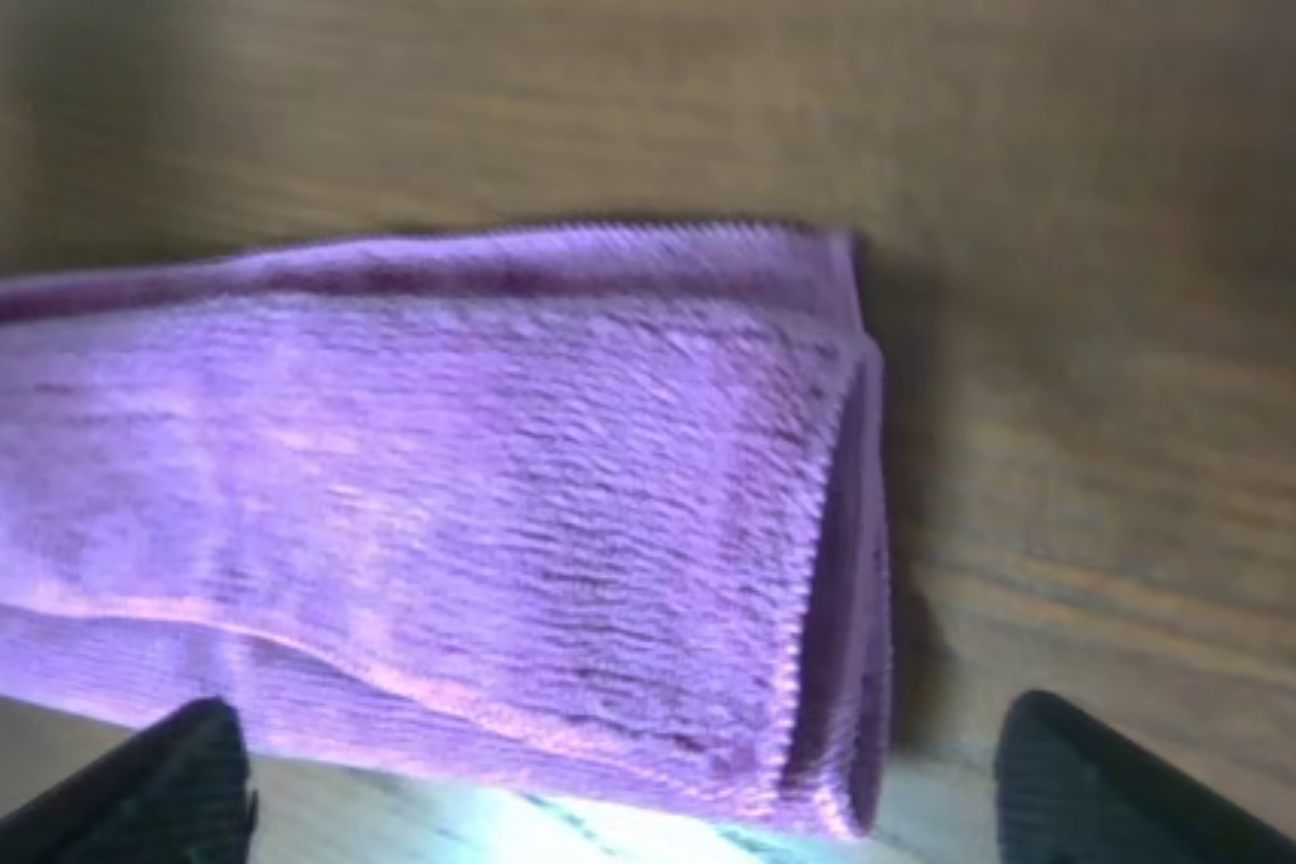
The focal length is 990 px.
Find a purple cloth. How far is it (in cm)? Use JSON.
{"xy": [424, 491], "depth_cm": 20.1}
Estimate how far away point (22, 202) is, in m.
0.29
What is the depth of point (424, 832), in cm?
21.8
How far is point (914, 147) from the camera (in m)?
0.18
